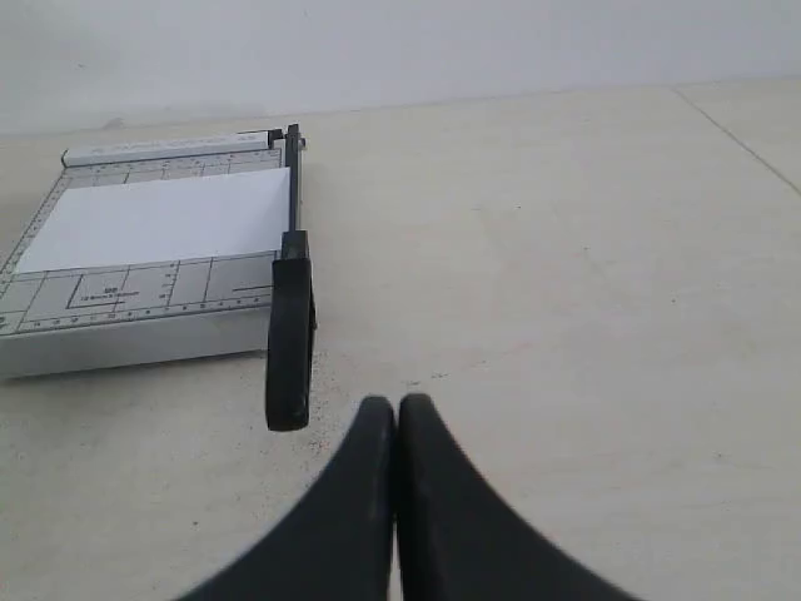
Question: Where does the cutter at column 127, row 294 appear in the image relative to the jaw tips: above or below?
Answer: Above.

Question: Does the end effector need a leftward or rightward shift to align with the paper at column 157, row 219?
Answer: Left.

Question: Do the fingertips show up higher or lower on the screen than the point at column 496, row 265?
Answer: Lower.

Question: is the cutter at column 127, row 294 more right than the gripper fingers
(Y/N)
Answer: N.

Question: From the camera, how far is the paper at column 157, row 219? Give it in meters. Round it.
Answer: Roughly 0.42 m.

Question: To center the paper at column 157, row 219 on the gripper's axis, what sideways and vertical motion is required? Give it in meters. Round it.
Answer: Left 0.16 m, down 0.04 m.

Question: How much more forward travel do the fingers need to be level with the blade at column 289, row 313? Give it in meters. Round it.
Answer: Roughly 0.17 m.

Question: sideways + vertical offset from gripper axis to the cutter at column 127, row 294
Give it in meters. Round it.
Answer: Left 0.15 m, down 0.06 m.

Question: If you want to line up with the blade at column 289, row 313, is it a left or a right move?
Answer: Left.

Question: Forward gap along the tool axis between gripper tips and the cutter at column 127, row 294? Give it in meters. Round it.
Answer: Roughly 0.23 m.

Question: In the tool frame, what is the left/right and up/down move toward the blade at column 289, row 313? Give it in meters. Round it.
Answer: Left 0.05 m, down 0.05 m.

